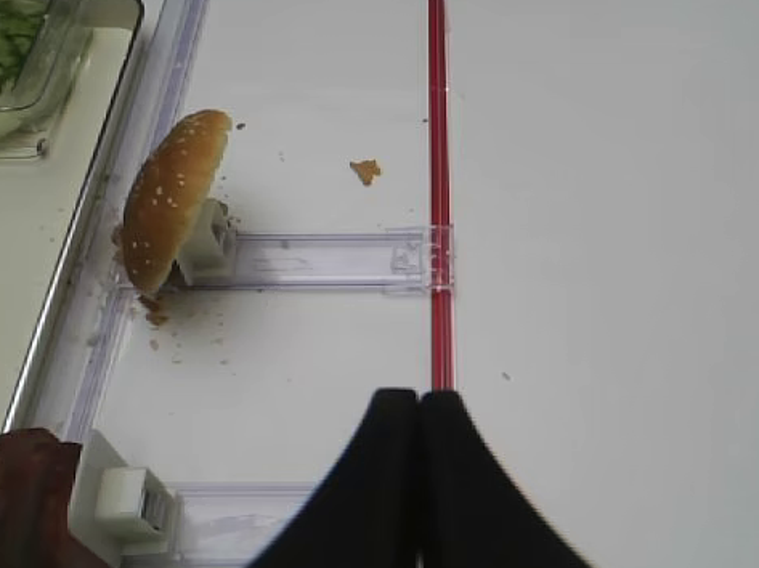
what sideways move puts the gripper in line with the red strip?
right by 13 millimeters
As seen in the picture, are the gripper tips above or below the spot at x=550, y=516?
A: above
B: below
A
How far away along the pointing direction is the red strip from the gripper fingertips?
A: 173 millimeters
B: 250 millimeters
B
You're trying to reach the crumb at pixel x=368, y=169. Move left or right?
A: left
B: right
A
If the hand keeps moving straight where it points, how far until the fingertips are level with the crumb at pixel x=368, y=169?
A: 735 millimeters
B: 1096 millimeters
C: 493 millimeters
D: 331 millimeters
D
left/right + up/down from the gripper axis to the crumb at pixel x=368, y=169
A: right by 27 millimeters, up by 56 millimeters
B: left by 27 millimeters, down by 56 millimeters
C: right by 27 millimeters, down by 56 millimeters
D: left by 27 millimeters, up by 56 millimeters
B
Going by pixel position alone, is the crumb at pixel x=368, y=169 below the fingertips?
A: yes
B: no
B
